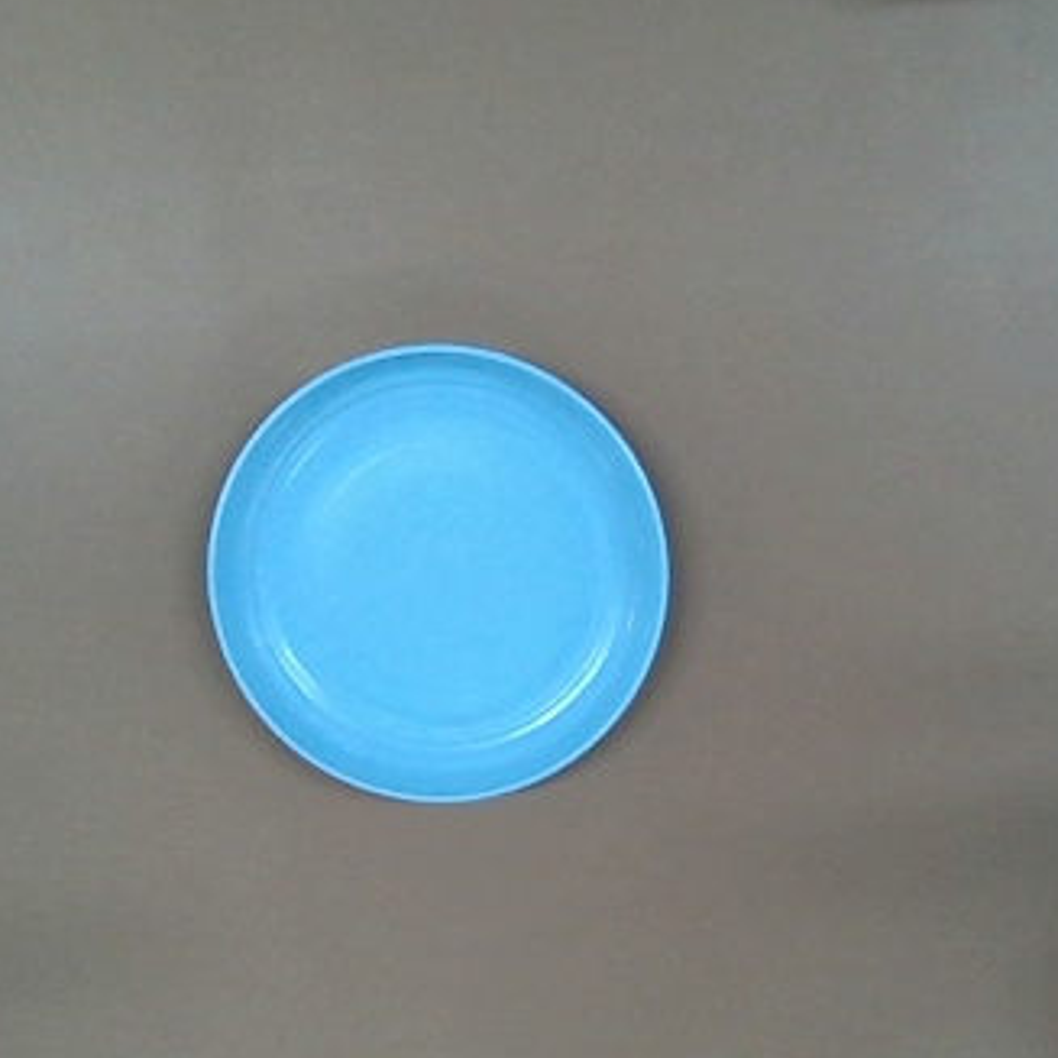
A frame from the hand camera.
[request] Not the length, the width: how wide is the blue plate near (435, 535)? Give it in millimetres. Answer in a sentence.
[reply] The blue plate near (435, 535) has a width of 200 millimetres.
